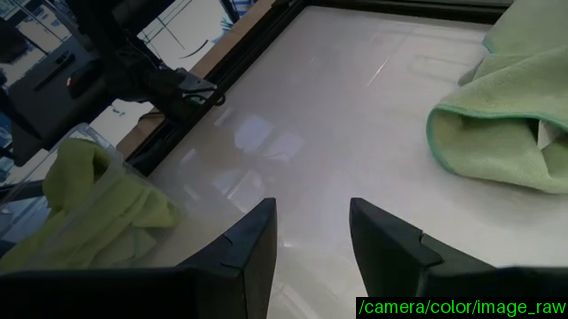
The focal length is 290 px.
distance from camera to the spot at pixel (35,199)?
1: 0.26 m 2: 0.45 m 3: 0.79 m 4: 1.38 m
2
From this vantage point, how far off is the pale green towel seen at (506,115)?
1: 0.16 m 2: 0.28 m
2
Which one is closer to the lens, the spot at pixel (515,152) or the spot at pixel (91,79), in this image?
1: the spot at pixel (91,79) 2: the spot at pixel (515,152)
2
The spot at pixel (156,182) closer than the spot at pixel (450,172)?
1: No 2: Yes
1
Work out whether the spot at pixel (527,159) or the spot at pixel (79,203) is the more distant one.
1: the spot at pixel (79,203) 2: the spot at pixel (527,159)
1
